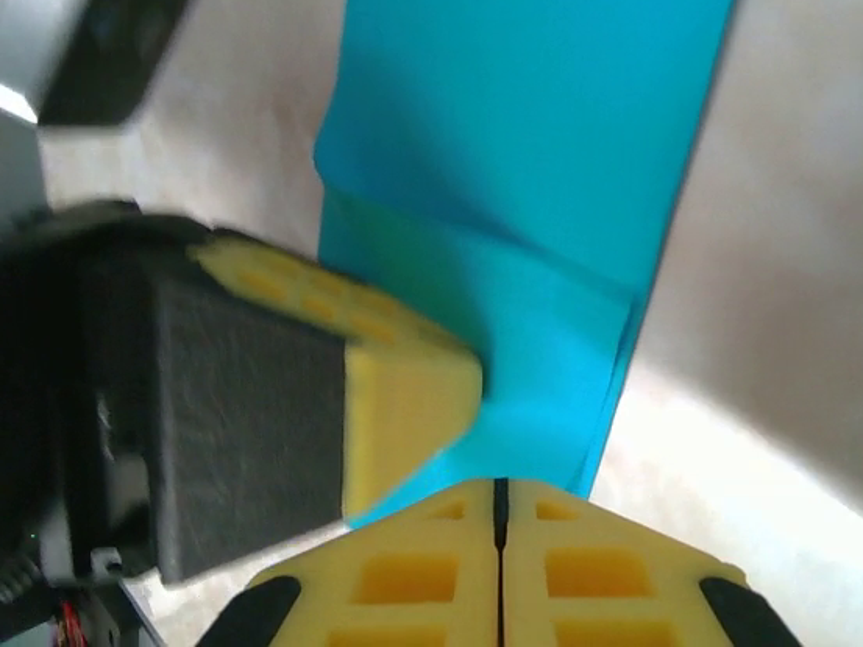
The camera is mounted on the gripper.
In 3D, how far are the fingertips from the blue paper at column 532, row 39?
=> 0.088 m
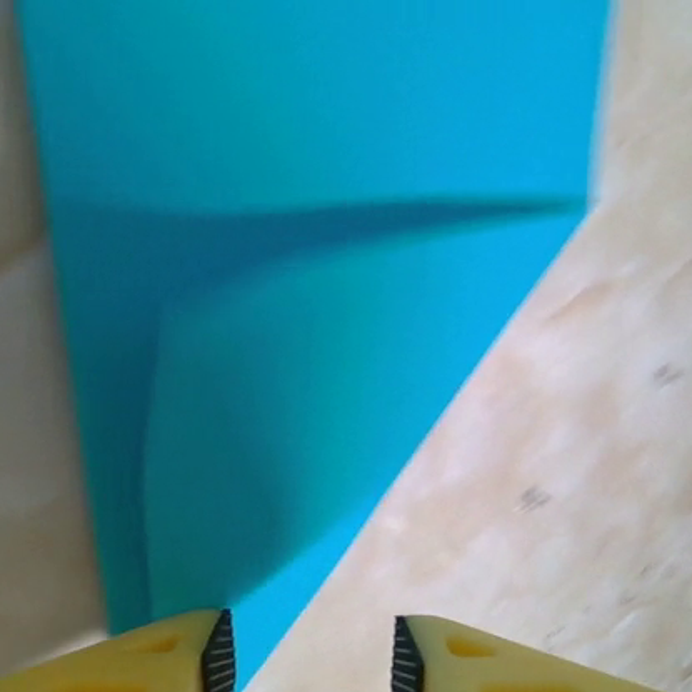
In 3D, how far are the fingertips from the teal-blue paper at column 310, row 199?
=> 0.064 m
